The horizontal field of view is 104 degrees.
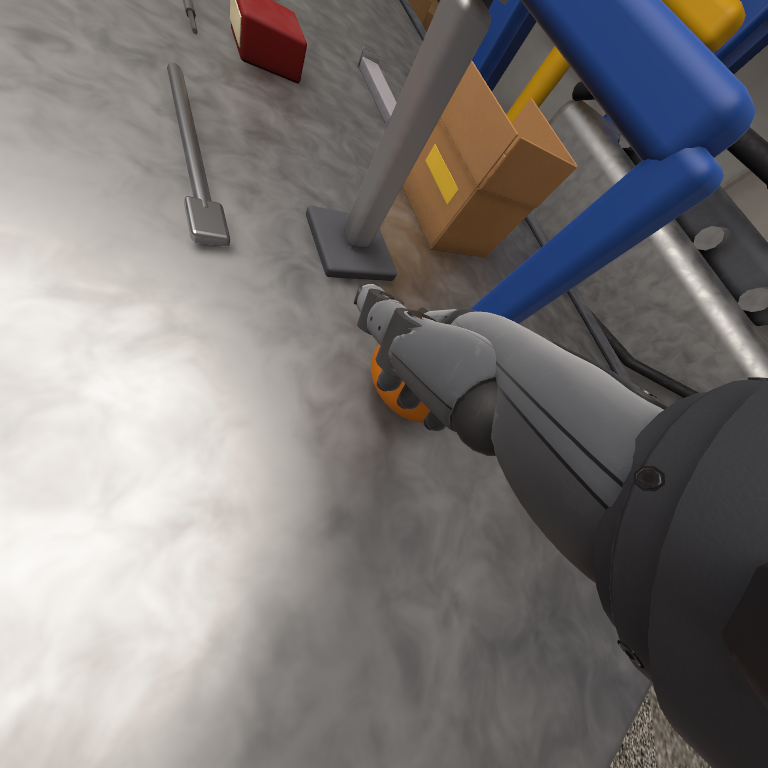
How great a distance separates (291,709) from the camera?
0.706 ft

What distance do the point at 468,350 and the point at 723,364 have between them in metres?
1.707

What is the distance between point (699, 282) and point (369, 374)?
1604mm

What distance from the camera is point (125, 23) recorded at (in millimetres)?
404

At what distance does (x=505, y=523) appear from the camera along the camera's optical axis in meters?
0.368

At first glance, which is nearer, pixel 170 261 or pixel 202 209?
pixel 170 261

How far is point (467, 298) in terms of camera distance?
0.521 m

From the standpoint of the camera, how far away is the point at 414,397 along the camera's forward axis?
193 mm

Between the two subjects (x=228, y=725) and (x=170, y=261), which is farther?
(x=170, y=261)

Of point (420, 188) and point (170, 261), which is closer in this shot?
point (170, 261)

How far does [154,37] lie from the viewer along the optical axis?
0.419m

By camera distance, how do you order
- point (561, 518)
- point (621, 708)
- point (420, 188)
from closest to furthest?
1. point (561, 518)
2. point (621, 708)
3. point (420, 188)

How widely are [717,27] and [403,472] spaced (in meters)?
2.423

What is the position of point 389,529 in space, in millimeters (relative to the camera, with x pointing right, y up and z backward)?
(6, -146, -299)

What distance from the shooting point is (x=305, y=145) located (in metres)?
0.480

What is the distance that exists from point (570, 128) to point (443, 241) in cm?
165.1

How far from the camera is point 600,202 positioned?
0.164 metres

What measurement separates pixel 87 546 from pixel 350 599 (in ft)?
0.644

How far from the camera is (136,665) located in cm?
19.0

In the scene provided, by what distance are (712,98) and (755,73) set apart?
406.4cm

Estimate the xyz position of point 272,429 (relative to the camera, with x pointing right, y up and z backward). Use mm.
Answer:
(-106, -43, -285)

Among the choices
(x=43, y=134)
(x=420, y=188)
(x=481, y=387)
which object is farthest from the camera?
(x=420, y=188)

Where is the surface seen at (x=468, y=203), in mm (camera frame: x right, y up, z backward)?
(128, 273, -452)
